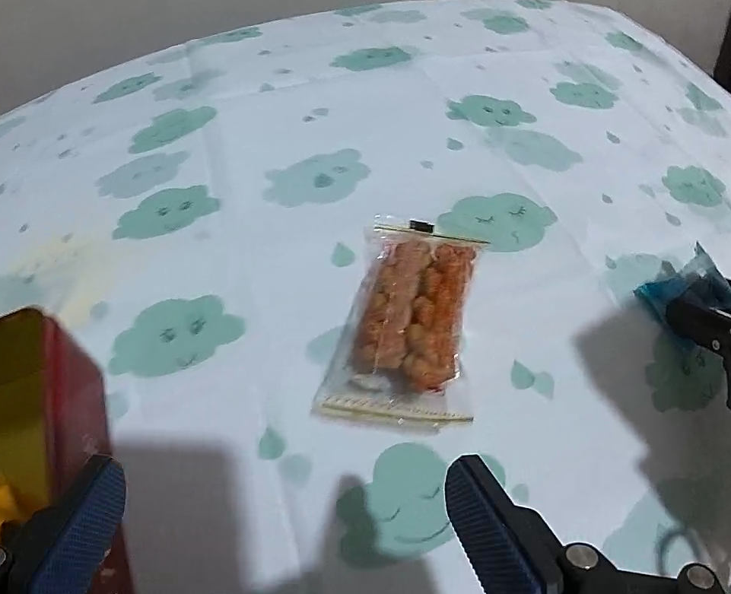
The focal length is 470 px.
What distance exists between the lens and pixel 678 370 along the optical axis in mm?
199

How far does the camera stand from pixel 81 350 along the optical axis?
0.594 ft

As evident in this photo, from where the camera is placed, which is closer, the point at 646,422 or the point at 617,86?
the point at 646,422

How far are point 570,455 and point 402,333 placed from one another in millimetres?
90

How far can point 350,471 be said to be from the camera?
175mm

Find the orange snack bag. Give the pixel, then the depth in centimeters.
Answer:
[410,320], 19.2 centimeters

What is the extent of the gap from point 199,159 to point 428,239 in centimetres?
17.0

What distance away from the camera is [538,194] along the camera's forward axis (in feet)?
0.88

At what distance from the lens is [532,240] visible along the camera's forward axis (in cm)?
24.6

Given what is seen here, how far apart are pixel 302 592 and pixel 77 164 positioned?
1.090ft

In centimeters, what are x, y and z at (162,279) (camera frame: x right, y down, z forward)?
(-10.7, -1.0, 23.2)

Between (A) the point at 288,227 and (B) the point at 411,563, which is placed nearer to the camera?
(B) the point at 411,563

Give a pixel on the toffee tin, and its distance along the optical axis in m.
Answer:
(75, 427), 0.149 m

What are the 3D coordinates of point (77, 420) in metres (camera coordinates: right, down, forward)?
(-0.111, 0.048, 0.152)

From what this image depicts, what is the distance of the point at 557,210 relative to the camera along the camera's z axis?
0.856 ft

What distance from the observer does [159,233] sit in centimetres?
25.2

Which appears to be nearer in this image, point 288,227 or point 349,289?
point 349,289

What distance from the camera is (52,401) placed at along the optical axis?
0.14 meters

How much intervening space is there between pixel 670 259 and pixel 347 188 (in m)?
0.20
